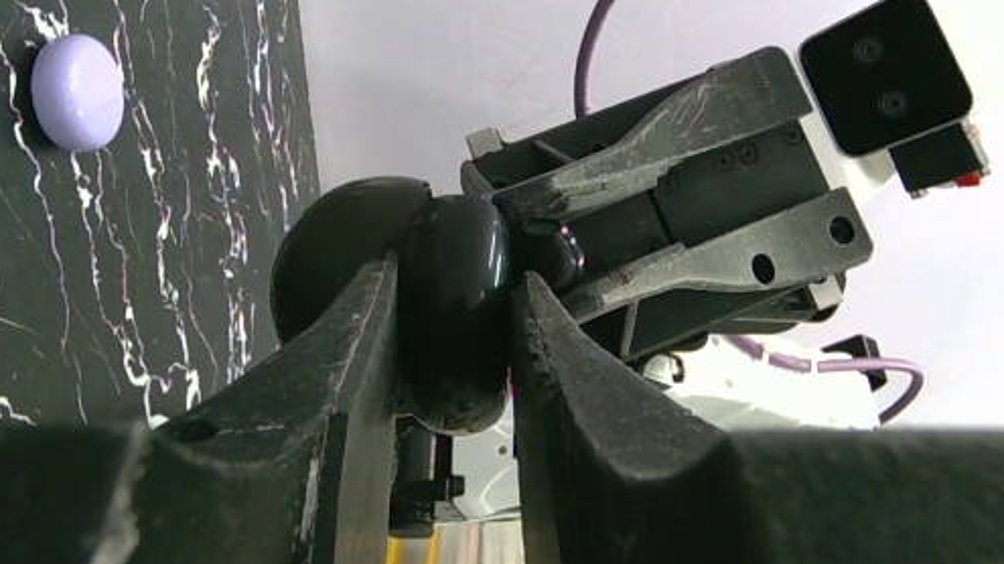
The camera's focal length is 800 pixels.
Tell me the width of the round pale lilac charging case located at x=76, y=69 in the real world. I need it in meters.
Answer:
The width of the round pale lilac charging case located at x=76, y=69 is 0.040 meters.
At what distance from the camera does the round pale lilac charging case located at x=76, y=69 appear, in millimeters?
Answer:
The round pale lilac charging case located at x=76, y=69 appears at a camera distance of 320 millimeters.
